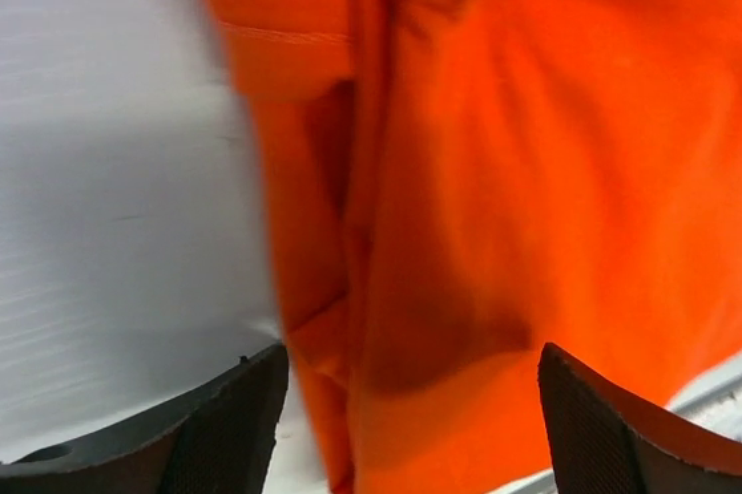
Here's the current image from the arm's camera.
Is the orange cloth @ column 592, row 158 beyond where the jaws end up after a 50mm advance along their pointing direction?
no

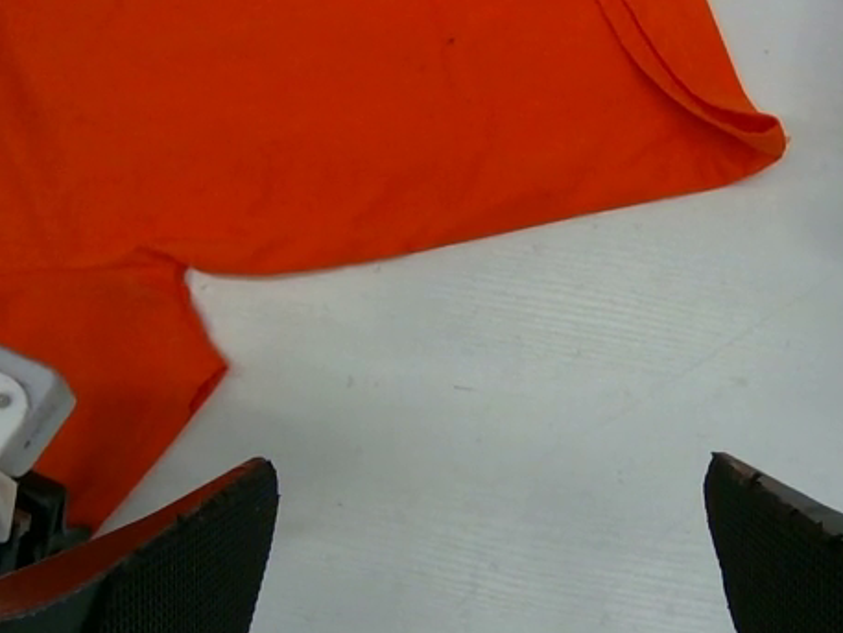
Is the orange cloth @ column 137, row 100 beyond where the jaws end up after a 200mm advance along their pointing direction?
yes

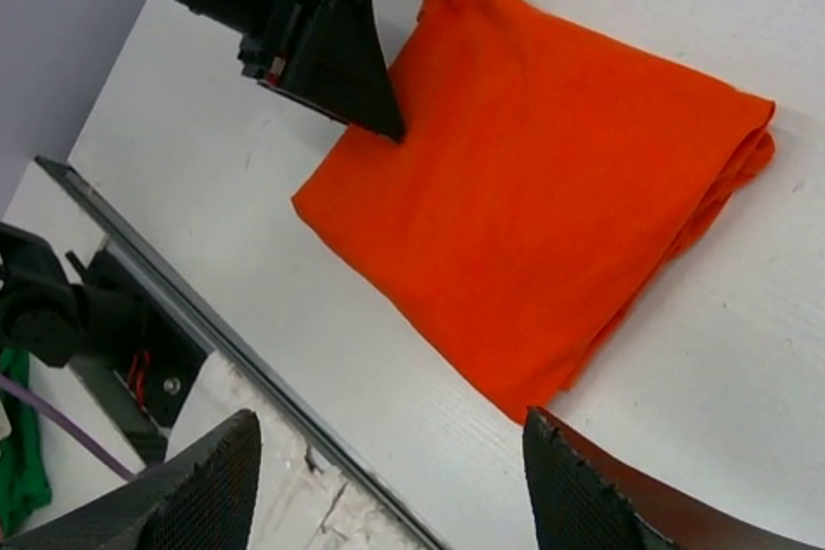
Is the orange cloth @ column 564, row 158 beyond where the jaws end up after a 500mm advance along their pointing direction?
no

